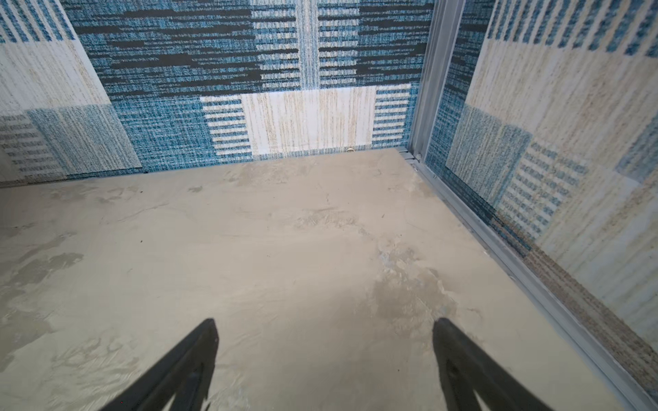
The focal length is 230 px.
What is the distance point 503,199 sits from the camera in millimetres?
326

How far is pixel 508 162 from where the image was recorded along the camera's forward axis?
1.025 feet

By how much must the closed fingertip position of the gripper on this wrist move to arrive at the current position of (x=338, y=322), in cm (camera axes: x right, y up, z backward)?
(1.1, -5.2, -12.0)

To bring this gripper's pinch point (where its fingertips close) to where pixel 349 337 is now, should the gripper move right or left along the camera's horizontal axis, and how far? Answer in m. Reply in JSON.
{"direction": "right", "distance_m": 0.021}

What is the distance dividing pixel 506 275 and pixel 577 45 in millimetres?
222

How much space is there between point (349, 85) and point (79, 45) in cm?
42.5

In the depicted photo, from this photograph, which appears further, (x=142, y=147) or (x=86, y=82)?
(x=142, y=147)

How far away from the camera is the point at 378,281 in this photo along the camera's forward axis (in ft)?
0.81

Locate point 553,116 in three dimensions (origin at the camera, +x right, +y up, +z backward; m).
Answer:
(0.249, 0.088, -0.251)

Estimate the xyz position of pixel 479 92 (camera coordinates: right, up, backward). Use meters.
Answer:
(0.230, 0.154, -0.343)

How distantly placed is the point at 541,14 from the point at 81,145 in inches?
27.58

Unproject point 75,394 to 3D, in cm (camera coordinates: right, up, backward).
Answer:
(-18.9, -13.5, -17.4)

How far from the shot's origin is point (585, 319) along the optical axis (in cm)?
24.5

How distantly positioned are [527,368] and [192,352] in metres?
0.25

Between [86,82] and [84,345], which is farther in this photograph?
[86,82]

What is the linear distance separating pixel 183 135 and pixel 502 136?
529mm

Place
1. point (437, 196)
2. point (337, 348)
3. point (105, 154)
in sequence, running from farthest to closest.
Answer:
point (105, 154)
point (437, 196)
point (337, 348)

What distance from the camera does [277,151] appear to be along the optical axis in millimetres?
487

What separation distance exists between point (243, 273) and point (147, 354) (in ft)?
0.32

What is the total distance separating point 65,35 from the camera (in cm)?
33.7

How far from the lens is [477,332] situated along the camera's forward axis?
0.21 m

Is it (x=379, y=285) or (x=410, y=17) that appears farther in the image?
(x=410, y=17)

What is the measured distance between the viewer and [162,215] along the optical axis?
0.33 metres

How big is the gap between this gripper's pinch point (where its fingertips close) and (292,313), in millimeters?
138

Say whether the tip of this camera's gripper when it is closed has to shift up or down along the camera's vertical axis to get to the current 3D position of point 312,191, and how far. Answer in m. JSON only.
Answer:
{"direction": "up", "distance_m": 0.068}

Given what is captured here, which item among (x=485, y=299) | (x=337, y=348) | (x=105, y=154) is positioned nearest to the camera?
(x=337, y=348)

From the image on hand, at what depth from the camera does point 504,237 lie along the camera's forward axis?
0.33 metres
